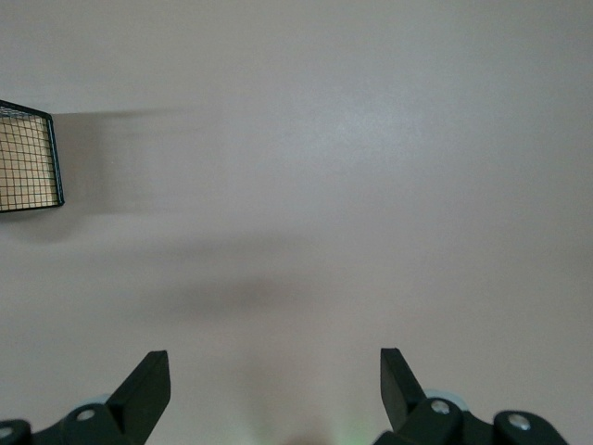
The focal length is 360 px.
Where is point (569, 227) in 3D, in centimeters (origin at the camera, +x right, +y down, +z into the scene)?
(46.9, 0.6, 61.6)

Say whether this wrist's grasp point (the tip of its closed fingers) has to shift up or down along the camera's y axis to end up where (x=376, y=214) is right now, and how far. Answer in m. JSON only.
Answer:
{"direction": "up", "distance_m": 0.076}

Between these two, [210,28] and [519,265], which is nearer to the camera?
[210,28]

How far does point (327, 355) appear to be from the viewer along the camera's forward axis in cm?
65.6

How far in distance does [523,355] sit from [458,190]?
1.082ft

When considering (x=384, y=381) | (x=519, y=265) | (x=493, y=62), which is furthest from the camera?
(x=519, y=265)

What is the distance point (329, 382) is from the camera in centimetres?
66.3

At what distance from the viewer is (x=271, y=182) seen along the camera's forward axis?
0.61 m

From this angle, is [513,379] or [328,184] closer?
[328,184]

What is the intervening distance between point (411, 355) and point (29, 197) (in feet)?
2.36

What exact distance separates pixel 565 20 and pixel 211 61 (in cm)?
57.5

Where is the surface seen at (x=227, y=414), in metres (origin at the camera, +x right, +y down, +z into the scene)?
(-0.135, 0.362, 0.676)

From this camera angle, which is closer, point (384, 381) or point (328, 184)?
point (384, 381)

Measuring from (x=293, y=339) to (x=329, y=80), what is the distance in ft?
1.50

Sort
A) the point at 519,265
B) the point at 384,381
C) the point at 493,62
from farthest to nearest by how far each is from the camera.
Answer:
1. the point at 519,265
2. the point at 493,62
3. the point at 384,381

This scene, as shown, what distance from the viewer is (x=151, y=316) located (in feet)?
2.14

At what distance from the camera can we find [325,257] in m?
0.63

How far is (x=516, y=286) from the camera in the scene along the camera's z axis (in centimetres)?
63.2

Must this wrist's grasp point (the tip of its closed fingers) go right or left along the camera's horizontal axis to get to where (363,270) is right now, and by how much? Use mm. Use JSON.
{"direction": "right", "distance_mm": 125}

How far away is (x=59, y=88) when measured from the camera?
59.9 centimetres

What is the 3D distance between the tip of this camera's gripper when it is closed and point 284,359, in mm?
529

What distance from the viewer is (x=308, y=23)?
580mm

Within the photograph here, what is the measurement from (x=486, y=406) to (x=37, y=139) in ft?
3.03

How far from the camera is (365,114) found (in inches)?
23.53

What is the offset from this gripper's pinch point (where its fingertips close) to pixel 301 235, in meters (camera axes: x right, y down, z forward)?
(0.016, -0.039, 0.463)

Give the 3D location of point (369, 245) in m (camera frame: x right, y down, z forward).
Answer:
(0.123, 0.037, 0.627)

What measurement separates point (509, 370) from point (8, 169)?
92.8 cm
